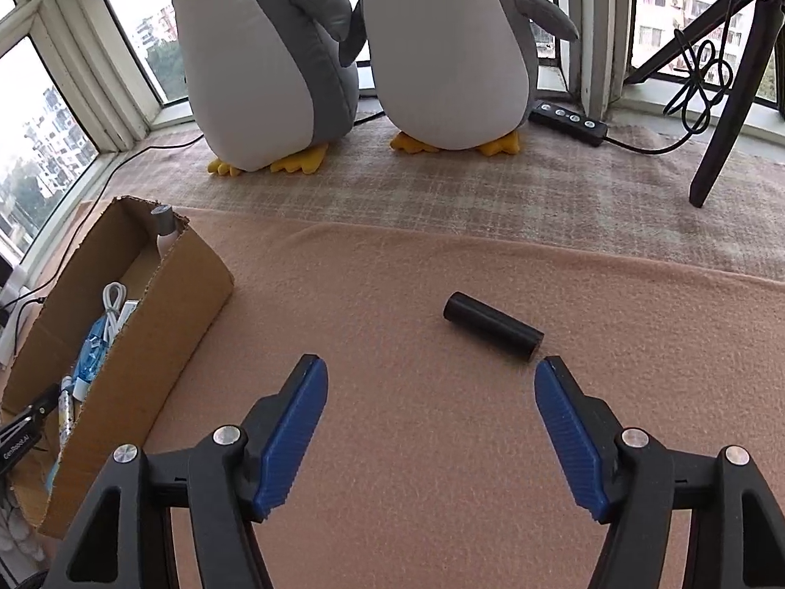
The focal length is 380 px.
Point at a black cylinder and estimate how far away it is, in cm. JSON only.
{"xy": [514, 336], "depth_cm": 17.7}
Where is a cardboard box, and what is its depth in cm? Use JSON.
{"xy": [182, 292], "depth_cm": 19.9}
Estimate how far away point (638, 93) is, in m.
0.28
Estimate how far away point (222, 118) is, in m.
0.28
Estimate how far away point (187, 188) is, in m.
0.35
